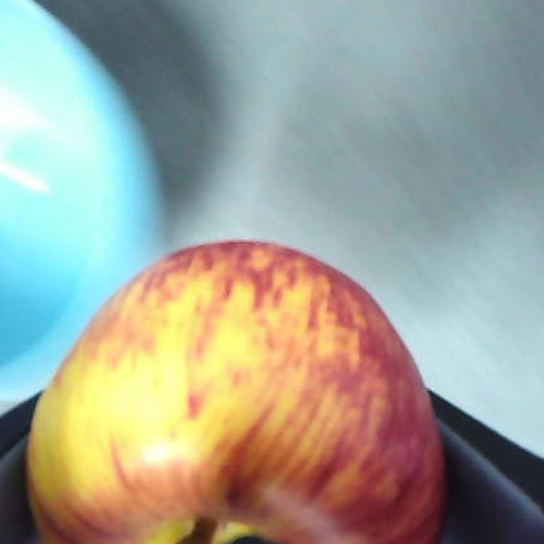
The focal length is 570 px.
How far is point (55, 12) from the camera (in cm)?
19.8
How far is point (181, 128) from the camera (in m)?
0.20
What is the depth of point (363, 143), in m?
0.20
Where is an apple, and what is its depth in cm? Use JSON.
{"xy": [240, 396], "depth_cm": 7.4}
